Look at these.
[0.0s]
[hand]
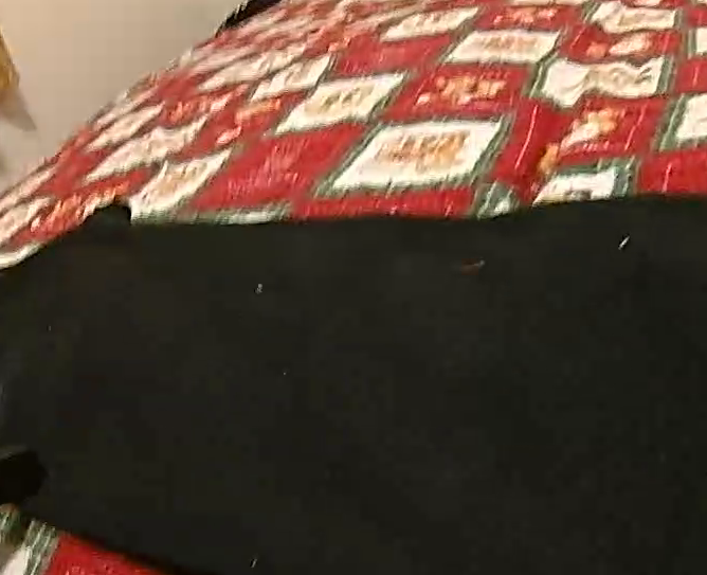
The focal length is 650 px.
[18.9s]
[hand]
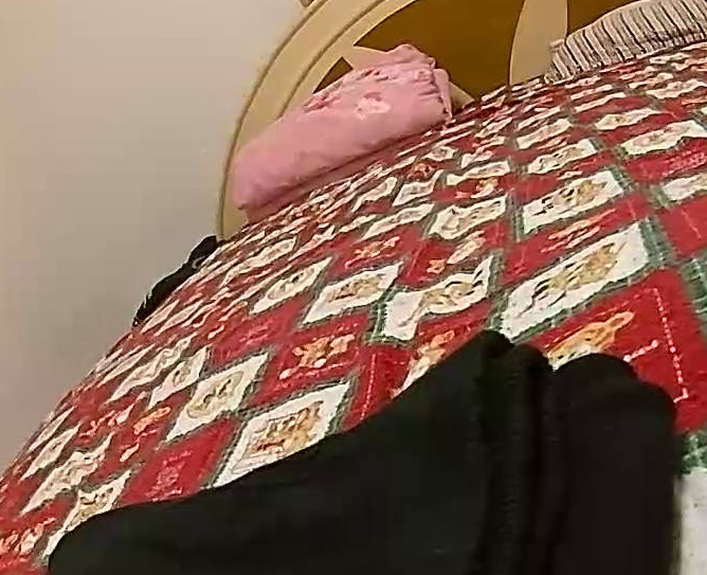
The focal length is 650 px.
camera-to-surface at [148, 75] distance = 2079 mm
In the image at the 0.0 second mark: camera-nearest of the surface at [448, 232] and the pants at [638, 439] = The pants at [638, 439]
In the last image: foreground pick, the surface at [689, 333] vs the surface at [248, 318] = The surface at [689, 333]
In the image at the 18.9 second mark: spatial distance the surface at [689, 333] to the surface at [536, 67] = 1749 mm
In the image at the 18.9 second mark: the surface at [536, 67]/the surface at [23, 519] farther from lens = The surface at [536, 67]
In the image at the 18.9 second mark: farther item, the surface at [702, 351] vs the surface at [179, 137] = The surface at [179, 137]
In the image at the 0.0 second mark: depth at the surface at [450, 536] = 149 mm
